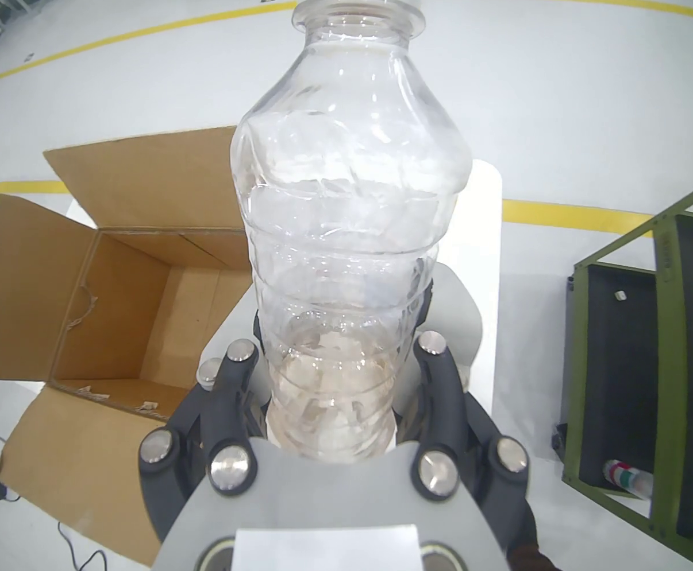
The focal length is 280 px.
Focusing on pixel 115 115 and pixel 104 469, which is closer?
pixel 104 469

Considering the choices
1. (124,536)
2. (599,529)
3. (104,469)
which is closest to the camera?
(124,536)

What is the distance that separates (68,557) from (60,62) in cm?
360.8

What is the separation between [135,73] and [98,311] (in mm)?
2350

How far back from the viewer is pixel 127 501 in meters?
0.247

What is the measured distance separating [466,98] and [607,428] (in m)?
1.423

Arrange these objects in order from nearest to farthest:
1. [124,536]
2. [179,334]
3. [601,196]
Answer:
[124,536] → [179,334] → [601,196]

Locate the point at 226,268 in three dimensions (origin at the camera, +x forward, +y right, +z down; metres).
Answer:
(0.505, -0.229, -0.029)

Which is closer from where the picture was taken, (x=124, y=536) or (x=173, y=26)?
(x=124, y=536)

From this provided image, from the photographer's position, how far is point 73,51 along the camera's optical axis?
206.3 cm

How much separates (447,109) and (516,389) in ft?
4.083

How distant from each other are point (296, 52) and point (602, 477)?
2.329m

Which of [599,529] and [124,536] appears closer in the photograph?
[124,536]

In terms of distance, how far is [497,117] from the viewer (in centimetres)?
122.8

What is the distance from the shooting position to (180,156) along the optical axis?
0.283 metres

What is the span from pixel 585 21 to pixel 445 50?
80.9cm

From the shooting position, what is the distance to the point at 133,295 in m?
0.451

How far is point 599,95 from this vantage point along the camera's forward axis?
118.1 centimetres

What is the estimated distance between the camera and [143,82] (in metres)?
1.718

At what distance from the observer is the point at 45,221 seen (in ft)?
1.084

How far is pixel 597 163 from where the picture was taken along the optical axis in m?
1.098

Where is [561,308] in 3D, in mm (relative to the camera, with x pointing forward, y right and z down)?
(958, 757, 85)

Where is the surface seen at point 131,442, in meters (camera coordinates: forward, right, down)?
(0.280, -0.235, 0.171)
